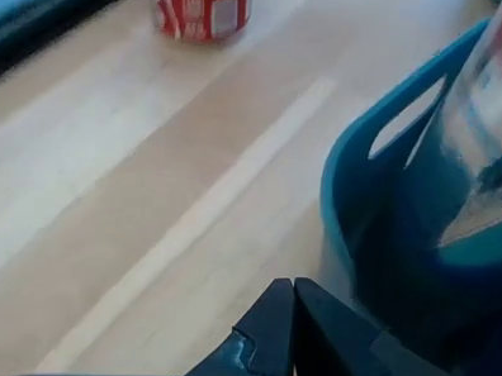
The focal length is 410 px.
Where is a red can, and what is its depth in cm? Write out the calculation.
Pixel: (195, 18)
Edge pixels: (155, 18), (247, 18)
Size in pixels = 247 - 155 = 92 px
Physical size ~ 5.6 cm
Distance = focal length * physical size / size in pixels = 410 * 5.6 / 92 = 25.0 cm
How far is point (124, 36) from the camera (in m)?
0.26
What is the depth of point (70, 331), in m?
0.17
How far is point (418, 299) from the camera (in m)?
0.12
